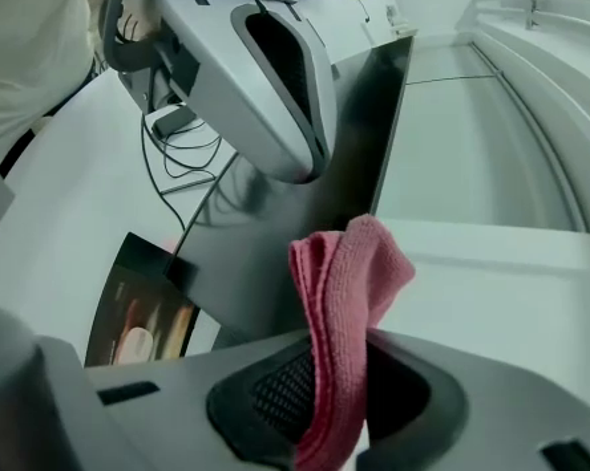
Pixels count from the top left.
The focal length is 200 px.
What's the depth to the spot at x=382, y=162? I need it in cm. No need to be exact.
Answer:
About 14 centimeters.
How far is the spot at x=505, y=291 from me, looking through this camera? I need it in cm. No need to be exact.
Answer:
Its depth is about 24 centimeters.
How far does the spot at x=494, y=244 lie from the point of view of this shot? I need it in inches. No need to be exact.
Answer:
11 inches, roughly.
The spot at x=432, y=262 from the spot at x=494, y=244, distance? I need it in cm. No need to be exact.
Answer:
Just about 14 centimeters.
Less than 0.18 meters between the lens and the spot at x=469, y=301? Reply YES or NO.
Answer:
NO.
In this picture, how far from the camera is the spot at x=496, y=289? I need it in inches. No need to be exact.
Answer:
That's 10 inches.
